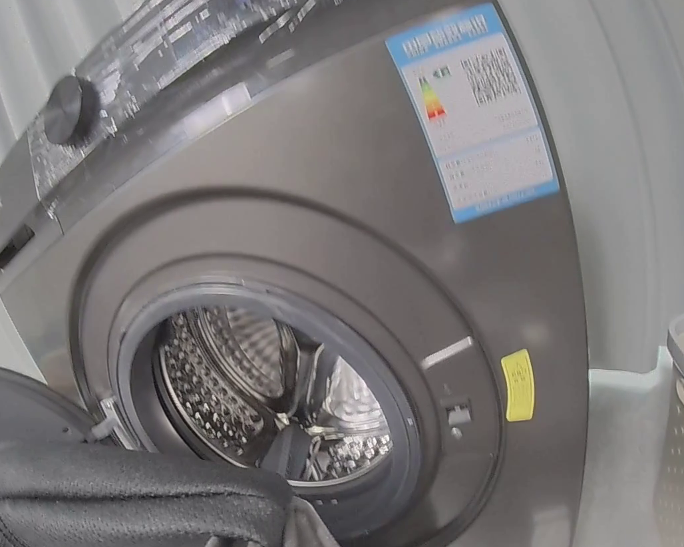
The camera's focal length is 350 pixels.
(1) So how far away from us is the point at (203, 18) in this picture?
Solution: Looks like 187 millimetres.
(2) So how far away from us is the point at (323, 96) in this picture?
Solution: Looks like 199 millimetres.
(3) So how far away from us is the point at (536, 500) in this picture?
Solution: Looks like 257 millimetres.
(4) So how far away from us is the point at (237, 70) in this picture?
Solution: Looks like 198 millimetres.
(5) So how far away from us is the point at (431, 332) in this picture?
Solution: Looks like 241 millimetres.
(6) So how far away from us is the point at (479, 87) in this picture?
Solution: Looks like 185 millimetres.
